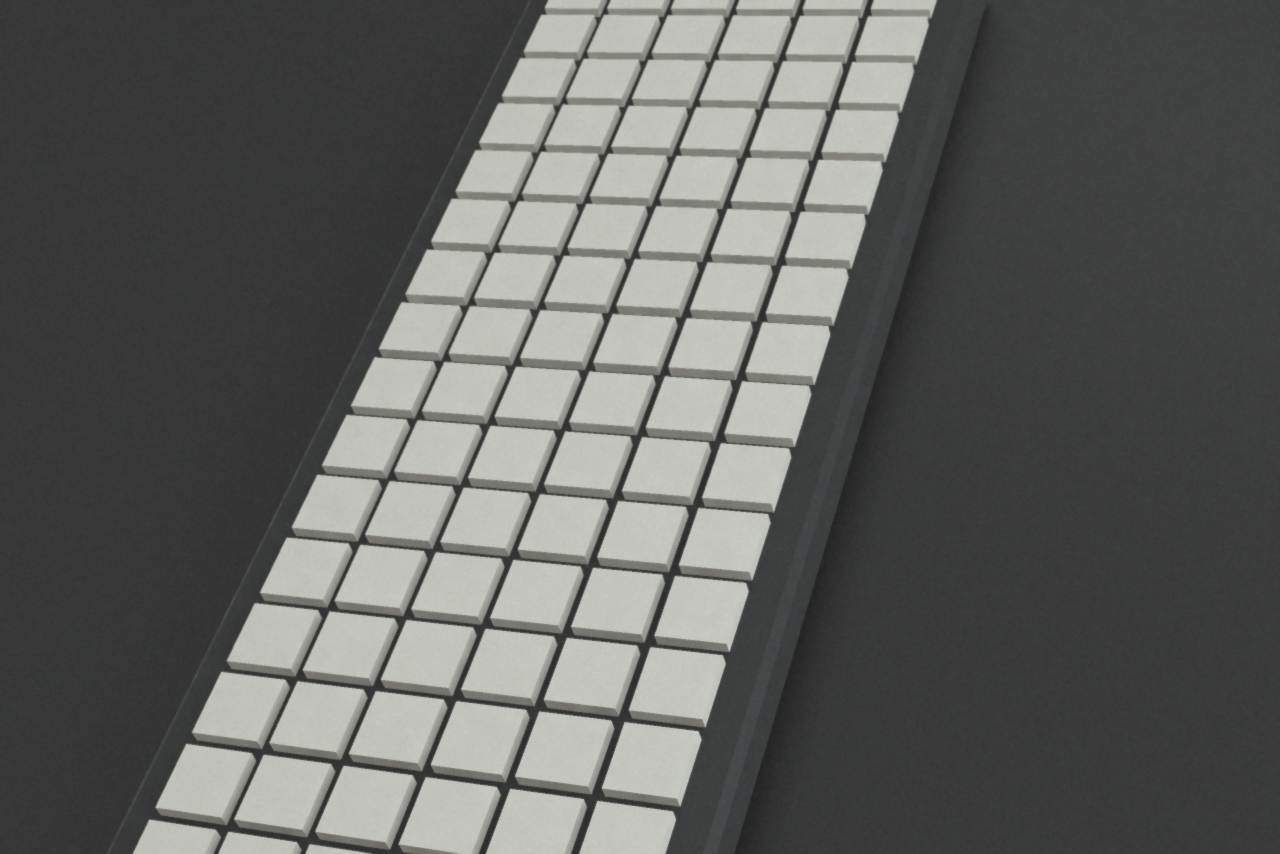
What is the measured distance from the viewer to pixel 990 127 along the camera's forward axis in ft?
1.881

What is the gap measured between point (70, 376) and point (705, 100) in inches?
7.26

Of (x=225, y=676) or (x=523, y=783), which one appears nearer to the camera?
(x=523, y=783)

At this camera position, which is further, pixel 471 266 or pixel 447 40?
pixel 447 40

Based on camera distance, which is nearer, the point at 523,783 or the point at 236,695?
the point at 523,783

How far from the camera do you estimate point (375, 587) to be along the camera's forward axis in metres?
0.490

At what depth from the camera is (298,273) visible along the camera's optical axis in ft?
1.955

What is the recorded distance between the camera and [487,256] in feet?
1.843

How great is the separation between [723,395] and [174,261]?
0.186 meters

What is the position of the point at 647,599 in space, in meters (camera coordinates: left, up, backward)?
(-0.002, -0.037, -0.471)

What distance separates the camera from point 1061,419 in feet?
1.645

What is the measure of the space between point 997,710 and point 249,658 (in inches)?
6.40

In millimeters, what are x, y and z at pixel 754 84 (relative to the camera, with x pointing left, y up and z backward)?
(-30, 90, -580)

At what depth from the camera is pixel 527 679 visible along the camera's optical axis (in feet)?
1.521

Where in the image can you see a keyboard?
(580,449)

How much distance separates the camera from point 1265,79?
1.845ft

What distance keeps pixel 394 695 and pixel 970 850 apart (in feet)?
0.411

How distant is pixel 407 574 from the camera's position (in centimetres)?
49.1
